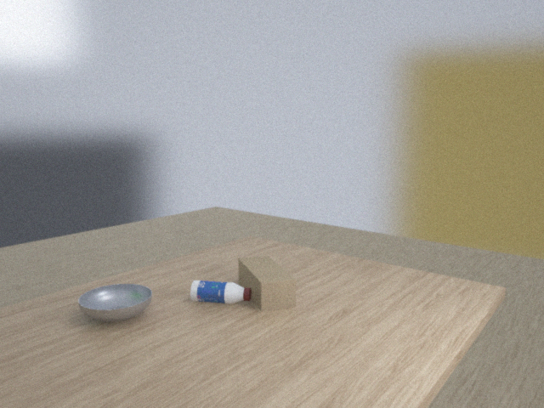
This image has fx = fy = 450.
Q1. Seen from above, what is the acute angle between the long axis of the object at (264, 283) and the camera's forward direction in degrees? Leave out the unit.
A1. 20

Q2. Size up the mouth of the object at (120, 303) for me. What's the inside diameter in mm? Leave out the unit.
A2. 146

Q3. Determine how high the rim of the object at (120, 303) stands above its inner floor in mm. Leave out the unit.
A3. 40

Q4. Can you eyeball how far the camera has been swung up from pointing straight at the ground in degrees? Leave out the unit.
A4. 80

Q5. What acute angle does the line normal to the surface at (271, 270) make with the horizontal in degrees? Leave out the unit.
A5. 90

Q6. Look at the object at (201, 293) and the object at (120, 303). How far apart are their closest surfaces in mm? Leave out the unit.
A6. 86

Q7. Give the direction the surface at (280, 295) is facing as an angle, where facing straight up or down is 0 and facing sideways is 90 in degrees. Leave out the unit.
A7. 90

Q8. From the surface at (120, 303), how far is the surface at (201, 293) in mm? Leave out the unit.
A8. 181

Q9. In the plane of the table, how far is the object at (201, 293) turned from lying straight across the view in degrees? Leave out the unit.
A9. 9

